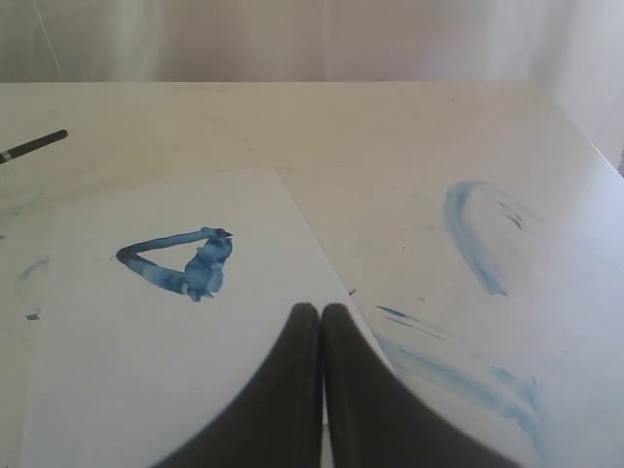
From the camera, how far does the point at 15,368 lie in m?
0.309

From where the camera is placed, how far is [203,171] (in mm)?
505

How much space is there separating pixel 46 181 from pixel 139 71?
36.4 centimetres

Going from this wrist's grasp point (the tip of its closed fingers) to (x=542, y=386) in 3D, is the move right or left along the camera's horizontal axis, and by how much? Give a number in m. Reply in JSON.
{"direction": "right", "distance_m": 0.136}

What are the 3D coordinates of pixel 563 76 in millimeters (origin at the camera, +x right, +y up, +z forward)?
(383, 207, 737)

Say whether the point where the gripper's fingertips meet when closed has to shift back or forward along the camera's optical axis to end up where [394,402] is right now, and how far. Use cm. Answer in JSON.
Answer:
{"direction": "back", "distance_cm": 4.5}

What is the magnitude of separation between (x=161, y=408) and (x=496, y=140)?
1.443 ft

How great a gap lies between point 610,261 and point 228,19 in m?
0.611

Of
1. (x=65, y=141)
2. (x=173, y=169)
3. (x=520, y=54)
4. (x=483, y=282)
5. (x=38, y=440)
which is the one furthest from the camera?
(x=520, y=54)

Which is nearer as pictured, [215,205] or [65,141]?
[215,205]

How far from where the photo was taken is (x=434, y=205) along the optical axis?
0.443 meters

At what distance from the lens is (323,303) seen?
0.347m

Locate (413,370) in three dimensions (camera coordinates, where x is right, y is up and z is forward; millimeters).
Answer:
(64, -97, 300)

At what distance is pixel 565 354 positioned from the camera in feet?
1.009

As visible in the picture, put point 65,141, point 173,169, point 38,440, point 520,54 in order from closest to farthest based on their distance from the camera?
point 38,440 < point 173,169 < point 65,141 < point 520,54

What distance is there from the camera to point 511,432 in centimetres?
26.6

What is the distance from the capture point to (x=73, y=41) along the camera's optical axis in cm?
78.4

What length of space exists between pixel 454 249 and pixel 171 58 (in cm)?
58.6

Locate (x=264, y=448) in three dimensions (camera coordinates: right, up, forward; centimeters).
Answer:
(-0.6, -3.1, 6.4)

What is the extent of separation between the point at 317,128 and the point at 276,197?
15.4 centimetres

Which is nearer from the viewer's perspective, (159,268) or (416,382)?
(416,382)

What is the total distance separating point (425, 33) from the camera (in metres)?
0.735

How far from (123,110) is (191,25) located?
19.9 centimetres

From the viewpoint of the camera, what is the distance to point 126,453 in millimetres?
262

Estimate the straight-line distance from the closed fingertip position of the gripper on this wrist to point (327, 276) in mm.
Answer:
250

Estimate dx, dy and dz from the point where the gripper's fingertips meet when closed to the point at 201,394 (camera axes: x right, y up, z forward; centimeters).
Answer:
(-6.7, -7.5, 17.0)
